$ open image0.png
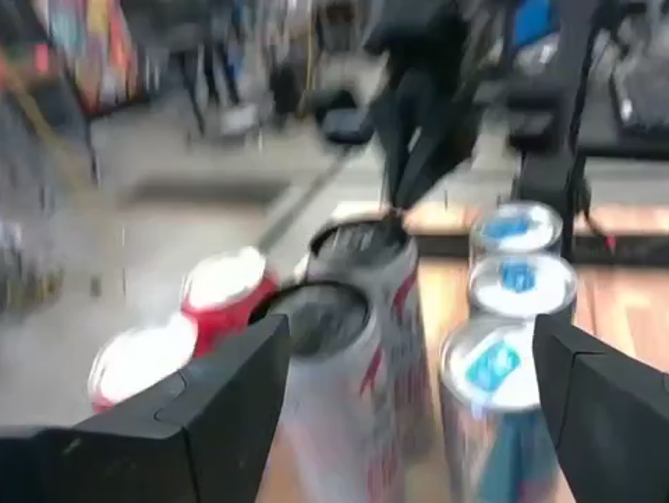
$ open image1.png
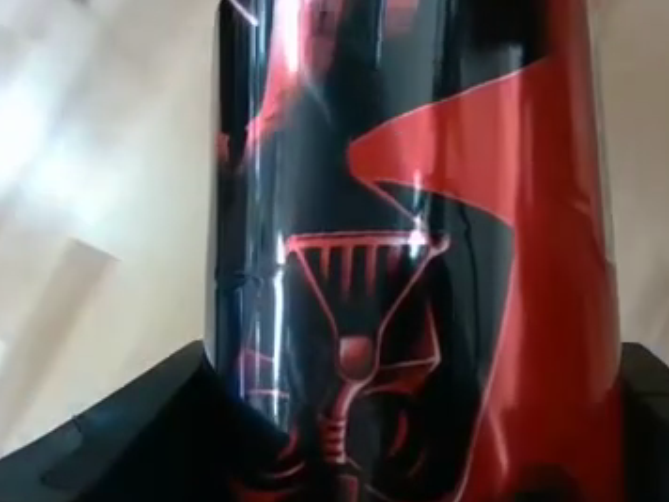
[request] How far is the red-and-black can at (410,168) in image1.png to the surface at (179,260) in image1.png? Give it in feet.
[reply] My estimate is 0.6ft.
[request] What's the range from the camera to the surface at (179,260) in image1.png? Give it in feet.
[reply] Estimated at 0.8ft.
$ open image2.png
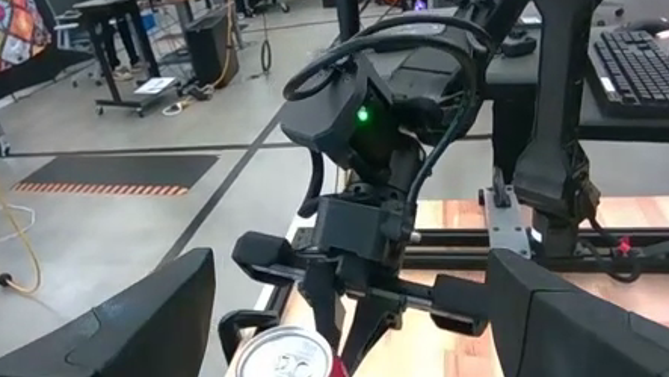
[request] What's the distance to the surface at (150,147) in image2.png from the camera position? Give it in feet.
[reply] It's 11.1ft away.
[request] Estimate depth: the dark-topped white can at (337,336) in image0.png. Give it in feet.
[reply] About 0.6ft.
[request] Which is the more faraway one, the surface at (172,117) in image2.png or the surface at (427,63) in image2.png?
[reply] Farther: the surface at (172,117) in image2.png
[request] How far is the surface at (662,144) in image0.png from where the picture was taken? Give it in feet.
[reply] The surface at (662,144) in image0.png sits about 2.6ft away.
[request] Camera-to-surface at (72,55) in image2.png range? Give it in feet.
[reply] Maybe 17.0ft.
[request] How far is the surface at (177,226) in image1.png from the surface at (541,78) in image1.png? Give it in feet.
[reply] Somewhere around 0.7ft.
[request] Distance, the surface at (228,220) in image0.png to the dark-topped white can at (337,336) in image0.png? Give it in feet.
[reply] About 9.6ft apart.
